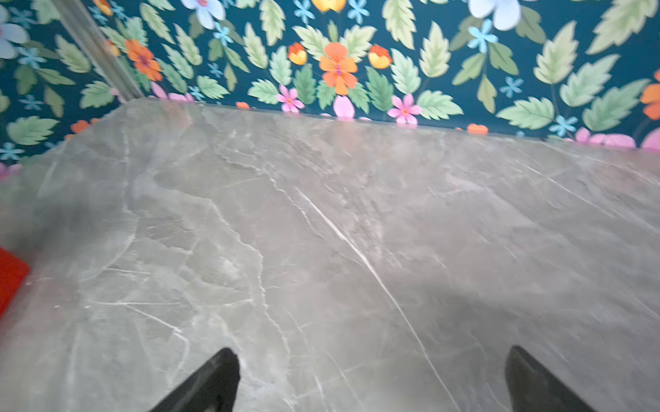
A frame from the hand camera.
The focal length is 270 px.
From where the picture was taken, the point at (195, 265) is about 13.7 in away.
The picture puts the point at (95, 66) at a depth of 27.0 in.
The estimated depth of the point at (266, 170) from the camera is 17.5 in.
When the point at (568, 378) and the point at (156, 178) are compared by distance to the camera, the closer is the point at (568, 378).
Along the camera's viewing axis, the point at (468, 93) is 14.7 in out.
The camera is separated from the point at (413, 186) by 14.1 in.
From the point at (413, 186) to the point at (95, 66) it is 30.1 in.
